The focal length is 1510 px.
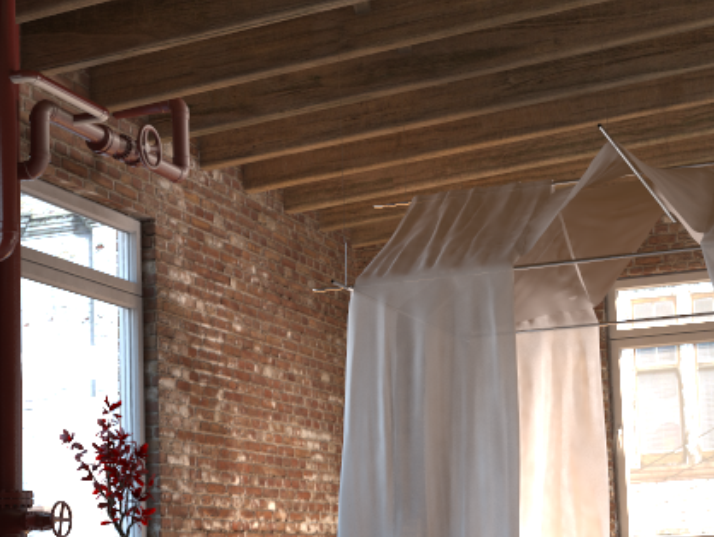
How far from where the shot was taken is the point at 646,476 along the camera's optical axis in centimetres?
978

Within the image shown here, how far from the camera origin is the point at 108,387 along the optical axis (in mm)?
7466

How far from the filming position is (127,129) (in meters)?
7.76

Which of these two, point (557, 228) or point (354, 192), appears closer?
point (557, 228)

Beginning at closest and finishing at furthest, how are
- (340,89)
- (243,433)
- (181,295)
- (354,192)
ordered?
1. (340,89)
2. (181,295)
3. (243,433)
4. (354,192)

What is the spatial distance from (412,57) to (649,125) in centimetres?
196

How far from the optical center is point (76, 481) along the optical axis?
7.08 m

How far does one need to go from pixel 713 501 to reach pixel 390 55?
12.8ft

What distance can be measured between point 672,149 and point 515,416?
348cm

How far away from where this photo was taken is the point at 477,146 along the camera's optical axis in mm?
8579

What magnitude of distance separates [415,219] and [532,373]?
4.53 feet

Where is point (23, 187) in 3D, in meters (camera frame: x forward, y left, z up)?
(6.93, 1.52, 0.36)

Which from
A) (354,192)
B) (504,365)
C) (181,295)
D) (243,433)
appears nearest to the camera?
(504,365)

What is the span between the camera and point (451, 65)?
742cm

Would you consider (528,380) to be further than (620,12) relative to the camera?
Yes

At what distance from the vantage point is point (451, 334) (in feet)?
21.7

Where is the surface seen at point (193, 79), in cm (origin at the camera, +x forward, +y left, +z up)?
(724, 78, 89)

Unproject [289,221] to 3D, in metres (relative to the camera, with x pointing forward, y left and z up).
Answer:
(9.64, 0.43, 0.29)

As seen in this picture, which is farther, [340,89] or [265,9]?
[340,89]

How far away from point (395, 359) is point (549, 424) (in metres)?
1.85

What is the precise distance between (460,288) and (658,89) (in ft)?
7.42

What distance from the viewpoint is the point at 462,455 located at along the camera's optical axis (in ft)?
21.4

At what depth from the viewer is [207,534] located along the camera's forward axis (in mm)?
8084
